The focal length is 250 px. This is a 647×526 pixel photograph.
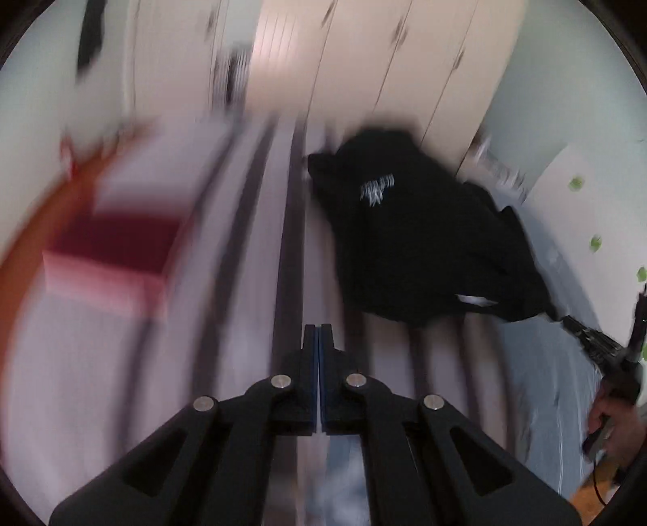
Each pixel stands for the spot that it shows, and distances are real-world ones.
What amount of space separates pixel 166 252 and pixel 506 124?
6.869 feet

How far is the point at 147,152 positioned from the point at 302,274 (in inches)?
26.69

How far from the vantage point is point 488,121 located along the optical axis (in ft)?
4.553

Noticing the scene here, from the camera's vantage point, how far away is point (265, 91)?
44.03 inches

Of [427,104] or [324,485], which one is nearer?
[324,485]

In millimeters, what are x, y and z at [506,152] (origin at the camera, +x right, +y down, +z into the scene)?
(1332, -825, 1264)

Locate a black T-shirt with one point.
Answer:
[425,243]

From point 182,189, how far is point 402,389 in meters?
0.605

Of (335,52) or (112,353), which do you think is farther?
(335,52)

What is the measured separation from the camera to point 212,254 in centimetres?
41.3

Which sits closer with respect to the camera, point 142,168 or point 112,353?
point 112,353

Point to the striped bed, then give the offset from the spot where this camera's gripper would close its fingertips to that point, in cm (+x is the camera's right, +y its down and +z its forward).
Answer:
(243, 251), offset (-13.0, -6.7, 29.8)

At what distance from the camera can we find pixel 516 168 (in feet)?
3.930

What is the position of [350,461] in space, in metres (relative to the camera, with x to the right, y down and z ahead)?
(0.041, 0.239, 0.247)

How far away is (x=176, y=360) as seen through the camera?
0.945ft

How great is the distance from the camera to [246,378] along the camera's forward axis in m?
0.297

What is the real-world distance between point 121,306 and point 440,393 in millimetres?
521

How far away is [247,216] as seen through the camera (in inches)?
19.19

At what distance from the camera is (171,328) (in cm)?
31.4
